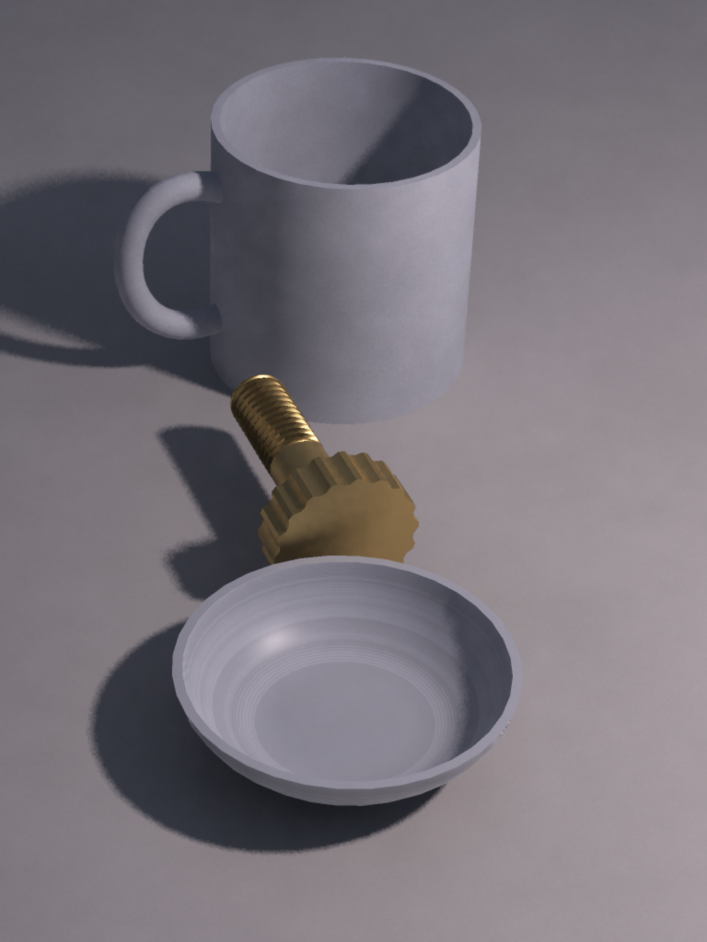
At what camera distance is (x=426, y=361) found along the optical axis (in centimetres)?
84.3

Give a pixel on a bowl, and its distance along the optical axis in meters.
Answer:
(347, 678), 0.733 meters

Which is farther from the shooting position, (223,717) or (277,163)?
(277,163)

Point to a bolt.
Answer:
[319,486]

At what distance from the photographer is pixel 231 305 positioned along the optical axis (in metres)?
0.84

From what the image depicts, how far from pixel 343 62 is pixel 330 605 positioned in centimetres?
21.8

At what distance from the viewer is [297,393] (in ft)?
2.75

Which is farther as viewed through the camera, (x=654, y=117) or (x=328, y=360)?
(x=654, y=117)

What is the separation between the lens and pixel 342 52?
106.7 cm

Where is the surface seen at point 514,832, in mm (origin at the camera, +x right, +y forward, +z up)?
(45, 690, -102)

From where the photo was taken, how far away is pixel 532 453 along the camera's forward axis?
0.84 metres

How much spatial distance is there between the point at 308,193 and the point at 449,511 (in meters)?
0.11

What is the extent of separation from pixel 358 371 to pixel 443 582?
120 mm

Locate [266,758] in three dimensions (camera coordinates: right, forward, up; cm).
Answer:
(-2.5, 70.3, -8.3)

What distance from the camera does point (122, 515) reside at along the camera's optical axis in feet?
2.62

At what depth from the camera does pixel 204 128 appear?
1009 mm

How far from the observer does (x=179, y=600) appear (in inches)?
30.15

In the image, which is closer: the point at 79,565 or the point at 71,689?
the point at 71,689

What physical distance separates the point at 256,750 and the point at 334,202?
190 mm
